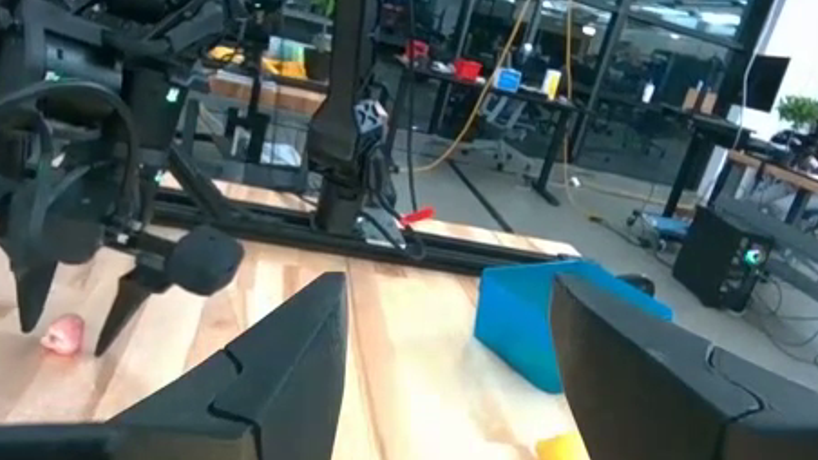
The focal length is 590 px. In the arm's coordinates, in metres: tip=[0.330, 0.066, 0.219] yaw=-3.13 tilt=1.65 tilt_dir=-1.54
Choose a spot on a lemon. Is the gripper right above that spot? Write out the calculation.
Lemon: at (561, 451)
Going straight down, the gripper lands: below the picture
Gap right in the picture ~ 0.150 m
Gap up in the picture ~ 0.243 m
Picture right, in the arm's axes = (cos(yaw), sin(yaw)) = (cos(-3.13), sin(-3.13)) = (-1.000, -0.012)
Picture up, in the arm's axes = (-sin(yaw), cos(yaw)) = (0.012, -1.000)
Move = gap right * picture right + gap up * picture up = 0.150 * (-1.000, -0.012) + 0.243 * (0.012, -1.000) = (-0.147, -0.245) m
Goal = tip + move = (0.330, 0.066) + (-0.147, -0.245) = (0.183, -0.179) m
Length of the move = sqrt((-0.147)**2 + (-0.245)**2) = 0.286 m
Lined up (within 0.02 m)? 0.286 >= 0.02, so no
